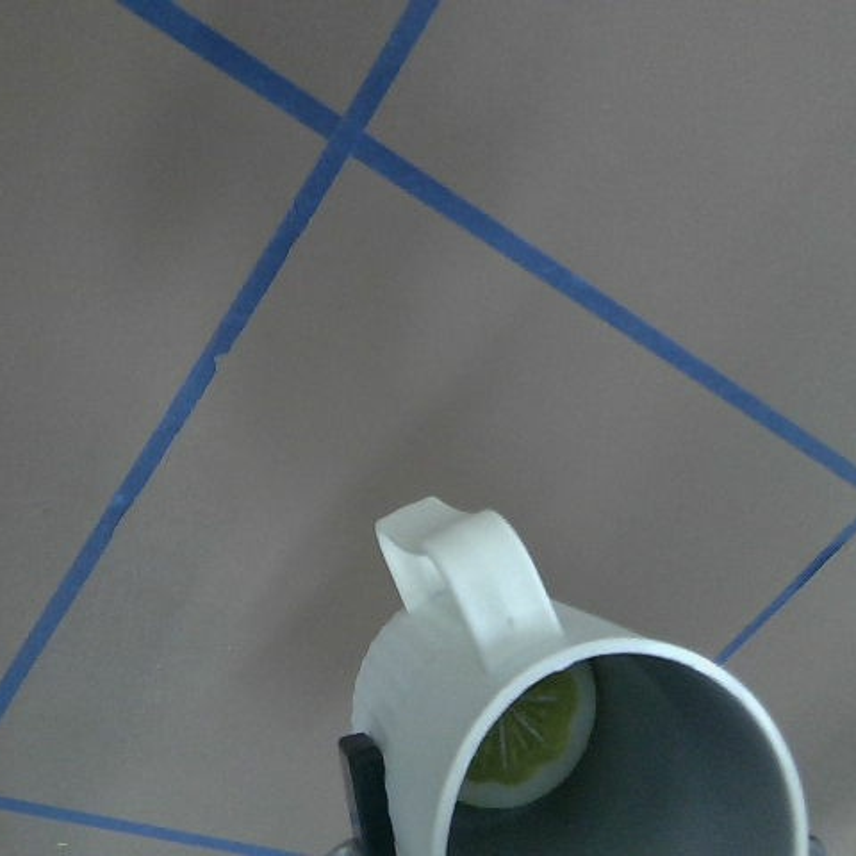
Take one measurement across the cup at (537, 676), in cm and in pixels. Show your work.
True size ≈ 8.5 cm
Opposite edges: (359, 676), (732, 676)
Apparent size = 732 − 359 = 373 px
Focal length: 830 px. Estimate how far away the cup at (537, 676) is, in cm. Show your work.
Depth = focal length × true size ÷ apparent size = 830 × 8.5 ÷ 373 = 18.9 cm
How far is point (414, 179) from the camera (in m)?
0.329
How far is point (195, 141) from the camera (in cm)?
30.4
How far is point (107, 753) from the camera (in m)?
0.452
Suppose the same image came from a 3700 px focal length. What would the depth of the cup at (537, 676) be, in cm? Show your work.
Depth = focal length × true size ÷ apparent size = 3700 × 8.5 ÷ 373 = 84.3 cm
